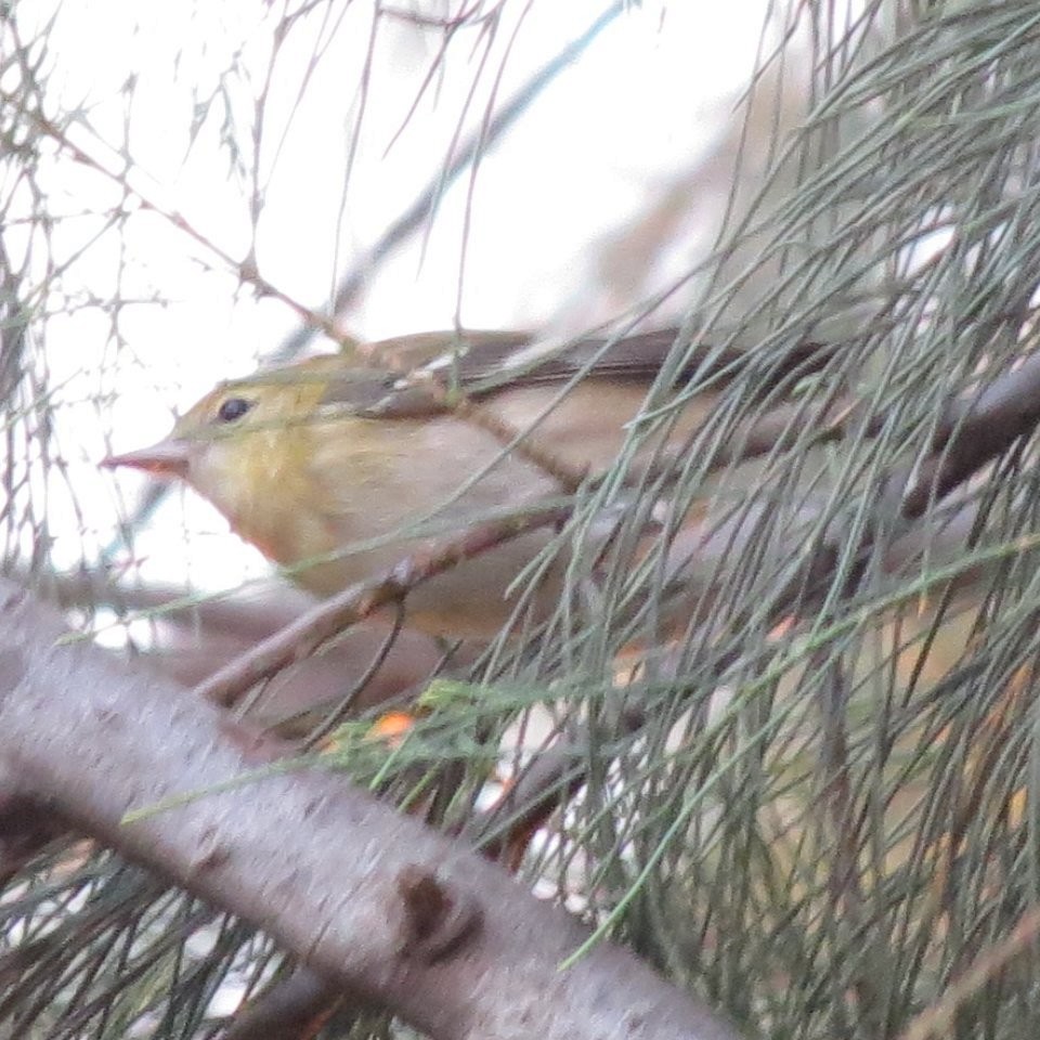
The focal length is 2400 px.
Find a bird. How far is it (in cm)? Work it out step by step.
Location: (427, 453)
Edge pixels: (102, 464), (817, 366)
Size in the image = √((817 - 102)² + (464 - 366)²) = 722 px
Actual size ≈ 10.8 cm
Distance = focal length · actual size / size in the image = 2400 · 10.8 / 722 = 35.9 cm
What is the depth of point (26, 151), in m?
0.285
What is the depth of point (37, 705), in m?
0.257
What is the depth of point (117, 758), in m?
0.252
